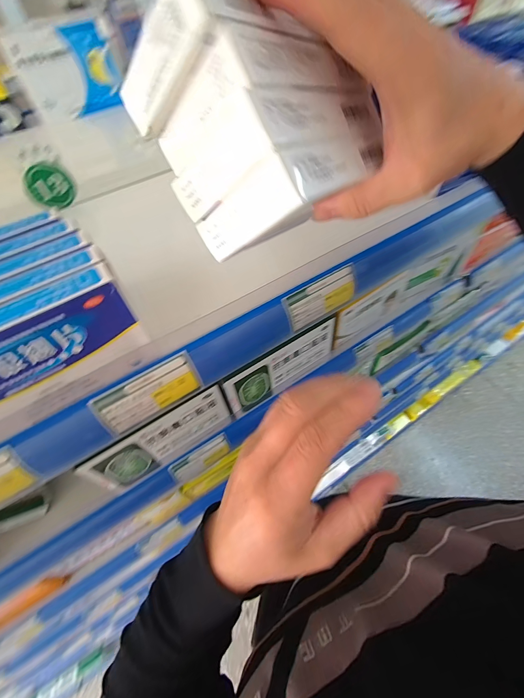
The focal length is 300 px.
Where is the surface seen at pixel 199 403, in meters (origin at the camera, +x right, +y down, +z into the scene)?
(-0.063, 0.056, 0.310)

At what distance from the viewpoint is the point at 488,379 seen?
1722 millimetres

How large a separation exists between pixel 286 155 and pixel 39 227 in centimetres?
17.0

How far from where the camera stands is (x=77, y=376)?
0.627 feet

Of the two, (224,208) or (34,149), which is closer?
(224,208)

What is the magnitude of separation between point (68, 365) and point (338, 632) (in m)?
0.247

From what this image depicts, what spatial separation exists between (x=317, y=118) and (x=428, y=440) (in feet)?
5.261

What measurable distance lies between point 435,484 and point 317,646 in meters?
1.447

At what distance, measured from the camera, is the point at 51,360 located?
173 millimetres

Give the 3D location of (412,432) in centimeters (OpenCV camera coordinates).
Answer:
(72.6, 40.2, 146.3)

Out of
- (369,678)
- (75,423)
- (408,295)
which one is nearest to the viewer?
(75,423)

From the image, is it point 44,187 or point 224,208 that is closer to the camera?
point 224,208

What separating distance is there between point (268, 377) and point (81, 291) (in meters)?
0.225

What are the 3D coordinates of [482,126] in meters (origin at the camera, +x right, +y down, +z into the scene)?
(0.123, -0.124, 0.169)

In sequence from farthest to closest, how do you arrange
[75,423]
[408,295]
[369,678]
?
[408,295], [369,678], [75,423]

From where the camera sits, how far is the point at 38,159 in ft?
1.201

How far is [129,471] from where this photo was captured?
0.314 m

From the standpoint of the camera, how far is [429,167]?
0.569 ft

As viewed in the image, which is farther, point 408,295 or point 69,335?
point 408,295

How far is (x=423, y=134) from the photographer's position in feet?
0.540

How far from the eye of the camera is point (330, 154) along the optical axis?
0.157 meters

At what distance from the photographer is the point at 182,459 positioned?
353 millimetres

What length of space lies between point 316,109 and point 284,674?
0.336 m
